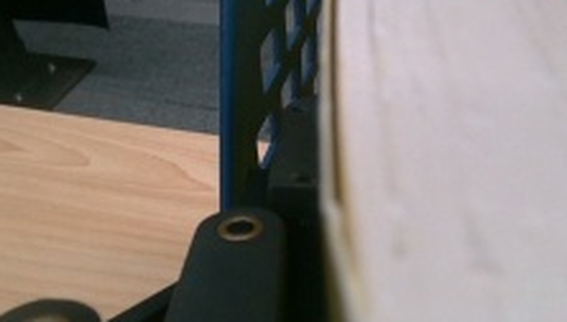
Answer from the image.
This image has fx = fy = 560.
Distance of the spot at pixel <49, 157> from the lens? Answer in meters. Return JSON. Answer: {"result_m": 0.371}
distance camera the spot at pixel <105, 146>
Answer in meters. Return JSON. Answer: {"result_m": 0.375}
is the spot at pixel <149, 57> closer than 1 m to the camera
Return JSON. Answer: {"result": false}
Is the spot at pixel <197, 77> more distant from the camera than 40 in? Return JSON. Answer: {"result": true}
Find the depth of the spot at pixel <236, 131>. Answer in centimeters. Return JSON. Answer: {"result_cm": 10.4}
